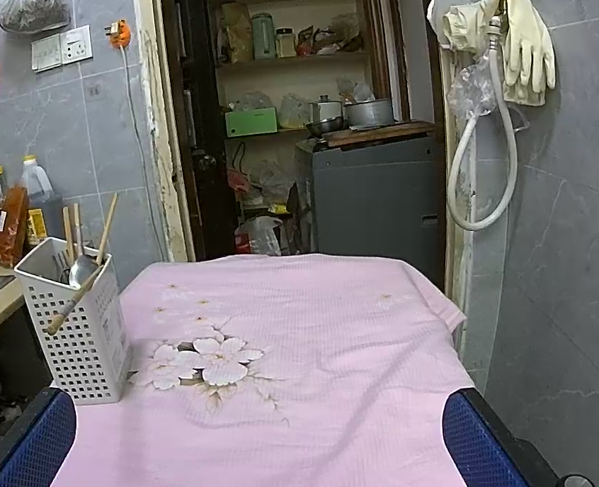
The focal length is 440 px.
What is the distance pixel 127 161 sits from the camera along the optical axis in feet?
3.23

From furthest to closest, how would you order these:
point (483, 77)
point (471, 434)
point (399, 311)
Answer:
1. point (483, 77)
2. point (399, 311)
3. point (471, 434)

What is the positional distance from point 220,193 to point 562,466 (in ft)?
5.12

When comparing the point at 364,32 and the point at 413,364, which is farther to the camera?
the point at 364,32

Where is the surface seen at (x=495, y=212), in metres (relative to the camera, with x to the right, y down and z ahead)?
(0.451, -0.075, 0.928)

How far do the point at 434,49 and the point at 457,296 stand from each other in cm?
64.0

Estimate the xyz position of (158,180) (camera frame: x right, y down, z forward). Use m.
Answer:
(-0.334, -0.154, 1.003)

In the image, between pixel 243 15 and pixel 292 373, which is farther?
pixel 243 15

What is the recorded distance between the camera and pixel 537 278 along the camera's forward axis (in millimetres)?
874

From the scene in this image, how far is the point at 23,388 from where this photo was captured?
983 mm

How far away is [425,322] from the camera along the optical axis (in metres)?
0.55

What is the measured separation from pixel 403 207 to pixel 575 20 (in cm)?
88.6

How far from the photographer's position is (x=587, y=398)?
0.65 metres

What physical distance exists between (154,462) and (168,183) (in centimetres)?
77.6

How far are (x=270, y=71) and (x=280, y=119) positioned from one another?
0.899 feet

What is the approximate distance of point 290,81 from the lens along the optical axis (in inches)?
86.67

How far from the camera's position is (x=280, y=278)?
27.29 inches

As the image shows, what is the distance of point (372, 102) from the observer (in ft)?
5.18

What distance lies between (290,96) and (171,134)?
1.35m

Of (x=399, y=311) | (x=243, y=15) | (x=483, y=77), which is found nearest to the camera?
(x=399, y=311)

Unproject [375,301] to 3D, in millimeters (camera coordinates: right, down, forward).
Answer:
(110, 82, 618)

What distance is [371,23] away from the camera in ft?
6.48

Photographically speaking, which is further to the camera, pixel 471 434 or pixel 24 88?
pixel 24 88
